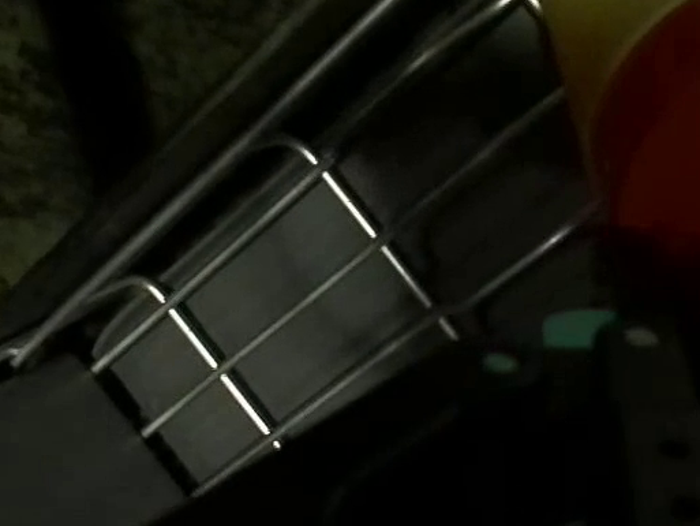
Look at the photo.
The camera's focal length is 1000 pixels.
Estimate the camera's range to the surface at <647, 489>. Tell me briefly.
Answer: The camera is 90 mm from the surface at <647, 489>.
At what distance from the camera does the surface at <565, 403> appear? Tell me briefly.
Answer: About 122 mm.
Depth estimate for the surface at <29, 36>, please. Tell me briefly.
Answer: Around 429 mm.
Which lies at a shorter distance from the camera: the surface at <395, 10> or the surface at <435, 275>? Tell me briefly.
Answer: Pretty sure it's the surface at <395, 10>.
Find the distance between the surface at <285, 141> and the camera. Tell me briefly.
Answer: 329 mm or so.
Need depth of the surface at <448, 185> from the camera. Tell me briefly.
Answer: Around 319 mm.
